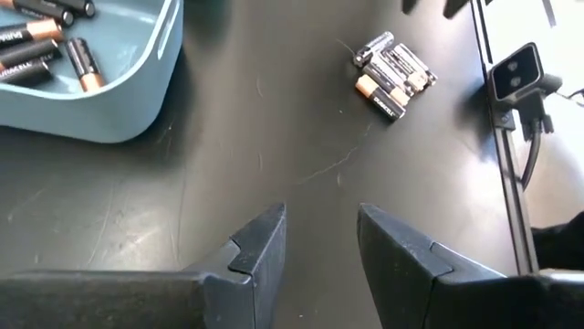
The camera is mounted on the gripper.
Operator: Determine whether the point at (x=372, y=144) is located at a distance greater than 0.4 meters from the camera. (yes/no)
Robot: no
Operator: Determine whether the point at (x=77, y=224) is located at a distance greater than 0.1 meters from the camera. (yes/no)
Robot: yes
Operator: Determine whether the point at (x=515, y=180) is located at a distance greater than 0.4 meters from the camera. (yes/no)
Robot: no
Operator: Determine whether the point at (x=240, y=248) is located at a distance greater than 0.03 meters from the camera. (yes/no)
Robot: yes
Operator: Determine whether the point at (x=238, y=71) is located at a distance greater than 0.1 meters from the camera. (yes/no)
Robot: yes
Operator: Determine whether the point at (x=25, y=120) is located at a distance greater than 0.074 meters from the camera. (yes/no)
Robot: yes
